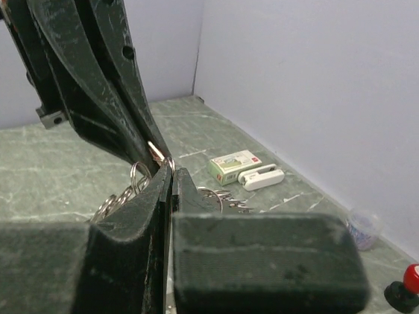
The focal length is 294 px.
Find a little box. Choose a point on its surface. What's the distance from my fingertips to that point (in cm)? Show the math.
Where the fingertips would meet: at (179, 170), depth ≈ 14.9 cm
Little box: at (234, 167), depth ≈ 64.1 cm
Forward = object depth − fingertip depth = 64.1 − 14.9 = 49.2 cm
Right of the fingertips ≈ 10.9 cm
Down from the fingertips ≈ 4.9 cm
Distance = √(forward² + right² + down²) = √(49.2² + 10.9² + 4.9²) = 50.6 cm
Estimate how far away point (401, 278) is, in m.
0.49
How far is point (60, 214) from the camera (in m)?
0.53
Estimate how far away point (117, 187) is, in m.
0.60
